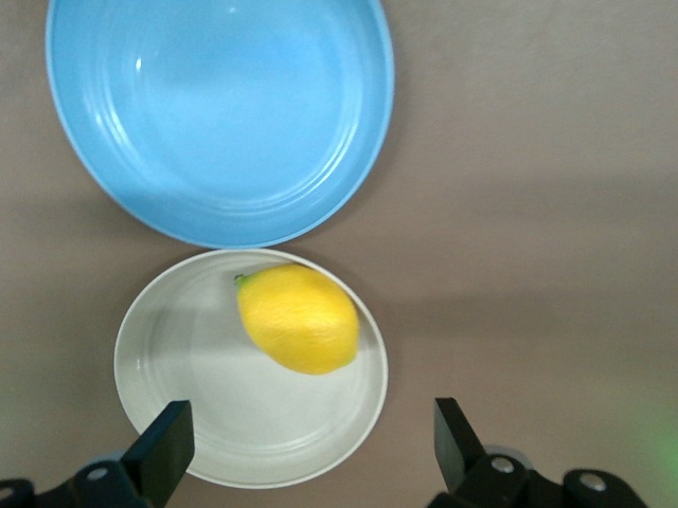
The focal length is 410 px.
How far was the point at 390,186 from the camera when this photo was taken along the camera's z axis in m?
0.280

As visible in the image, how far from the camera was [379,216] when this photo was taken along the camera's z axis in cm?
28.7

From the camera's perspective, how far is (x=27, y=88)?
0.262 meters

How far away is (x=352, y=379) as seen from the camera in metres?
0.313

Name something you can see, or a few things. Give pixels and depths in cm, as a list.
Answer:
- plate [249, 417]: 33.4 cm
- lemon [299, 319]: 25.2 cm

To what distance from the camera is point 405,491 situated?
371 mm

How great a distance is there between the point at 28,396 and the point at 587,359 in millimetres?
459

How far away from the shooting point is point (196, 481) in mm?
365

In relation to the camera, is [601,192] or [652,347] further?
[652,347]

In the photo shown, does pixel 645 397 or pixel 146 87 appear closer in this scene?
pixel 146 87

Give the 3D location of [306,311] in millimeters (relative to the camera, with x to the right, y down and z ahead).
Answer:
(-22, 35, 253)

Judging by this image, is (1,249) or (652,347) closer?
(1,249)

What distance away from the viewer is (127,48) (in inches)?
9.68

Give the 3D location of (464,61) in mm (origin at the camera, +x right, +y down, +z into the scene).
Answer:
(77, -121, 254)

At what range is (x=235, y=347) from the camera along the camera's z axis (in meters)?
0.315

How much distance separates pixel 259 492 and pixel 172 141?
31.0 cm

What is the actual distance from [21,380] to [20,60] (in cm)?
24.7

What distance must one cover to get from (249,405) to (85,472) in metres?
0.238
